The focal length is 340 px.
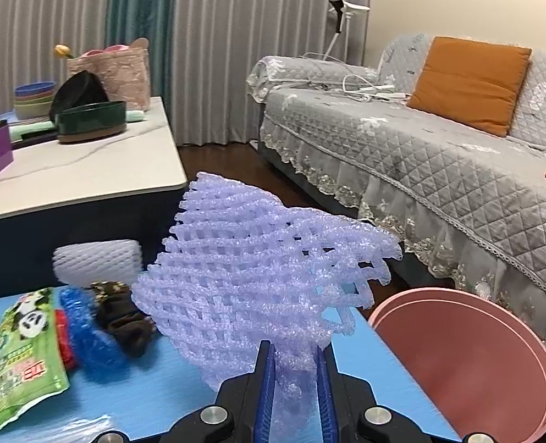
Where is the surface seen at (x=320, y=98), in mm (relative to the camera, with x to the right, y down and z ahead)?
(180, -496, 1281)

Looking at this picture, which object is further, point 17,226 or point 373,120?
point 373,120

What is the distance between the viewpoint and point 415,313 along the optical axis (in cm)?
40.9

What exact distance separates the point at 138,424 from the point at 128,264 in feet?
0.451

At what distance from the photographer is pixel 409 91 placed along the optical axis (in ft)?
5.081

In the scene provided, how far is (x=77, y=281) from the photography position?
11.10 inches

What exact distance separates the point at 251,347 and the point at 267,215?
6.3 centimetres

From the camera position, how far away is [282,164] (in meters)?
1.501

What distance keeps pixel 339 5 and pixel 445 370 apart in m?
2.175

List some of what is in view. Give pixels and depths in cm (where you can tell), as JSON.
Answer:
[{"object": "blue bubble-wrap wad", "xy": [91, 341], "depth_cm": 21.3}, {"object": "green panda snack packet", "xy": [20, 356], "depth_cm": 20.0}, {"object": "white foam net", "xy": [98, 262]}, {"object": "purple foam fruit net", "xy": [261, 272]}]

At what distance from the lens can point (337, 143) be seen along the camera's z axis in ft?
3.375

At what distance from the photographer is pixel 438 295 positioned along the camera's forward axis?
40.9cm

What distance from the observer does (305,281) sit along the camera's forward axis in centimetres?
13.2

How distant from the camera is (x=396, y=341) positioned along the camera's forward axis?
1.356 ft

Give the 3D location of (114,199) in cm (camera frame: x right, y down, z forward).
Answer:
(-15.5, -2.5, 30.6)

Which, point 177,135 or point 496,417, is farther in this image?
point 177,135

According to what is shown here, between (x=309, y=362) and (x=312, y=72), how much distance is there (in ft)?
5.769

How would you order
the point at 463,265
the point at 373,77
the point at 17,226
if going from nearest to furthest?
1. the point at 17,226
2. the point at 463,265
3. the point at 373,77
